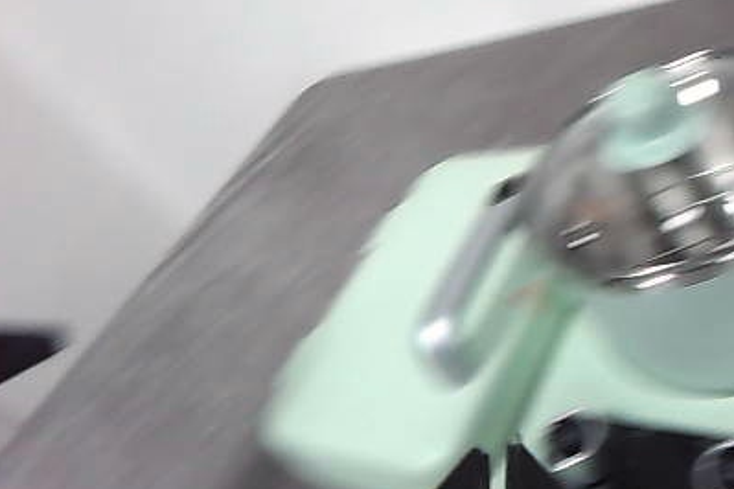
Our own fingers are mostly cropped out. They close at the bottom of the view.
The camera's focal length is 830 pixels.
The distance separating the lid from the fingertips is 0.275 m.
